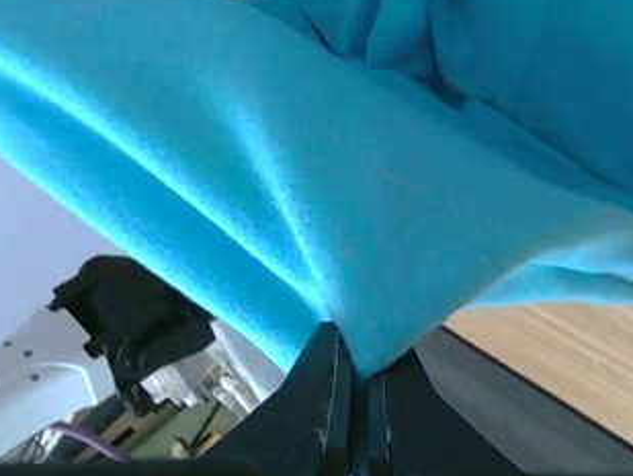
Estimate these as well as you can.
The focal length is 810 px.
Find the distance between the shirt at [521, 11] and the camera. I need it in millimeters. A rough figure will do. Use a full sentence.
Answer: In this image, the depth of the shirt at [521, 11] is roughly 225 mm.
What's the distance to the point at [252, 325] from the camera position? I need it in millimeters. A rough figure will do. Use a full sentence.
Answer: The distance from the camera to the point at [252, 325] is 161 mm.
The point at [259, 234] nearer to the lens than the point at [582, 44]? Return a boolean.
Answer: True
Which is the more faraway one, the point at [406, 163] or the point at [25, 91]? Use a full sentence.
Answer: Of the point at [406, 163] and the point at [25, 91], the one farther from the camera is the point at [25, 91].
